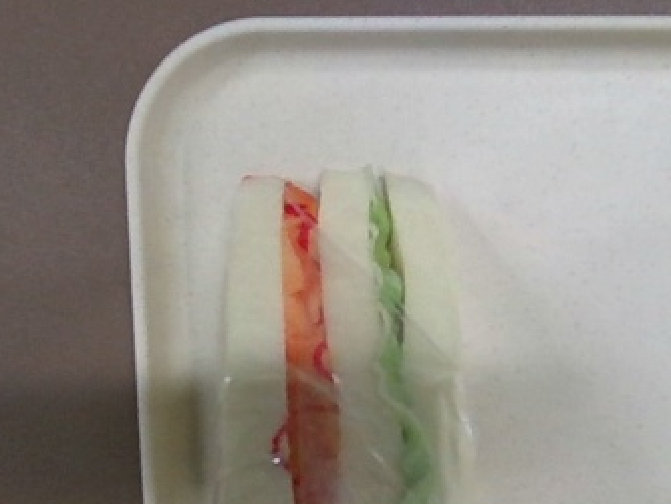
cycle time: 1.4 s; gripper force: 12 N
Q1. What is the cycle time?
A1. The cycle time is 1.4 s.

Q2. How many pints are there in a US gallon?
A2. There are 8 pints in a US gallon.

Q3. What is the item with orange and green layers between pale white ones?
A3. It is a sandwich in clear plastic wrapping.

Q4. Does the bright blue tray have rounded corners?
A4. The tray is cream, not blue, but its visible corner is rounded.

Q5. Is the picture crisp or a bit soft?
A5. A bit soft and grainy.

Q6. Of the two, the sandwich located at (341,502) and the spot at (426,61), which is closest to the camera? Use a full sentence.
A6. Between the spot at (426,61) and the sandwich located at (341,502), the nearer to the camera turns out to be the sandwich located at (341,502).

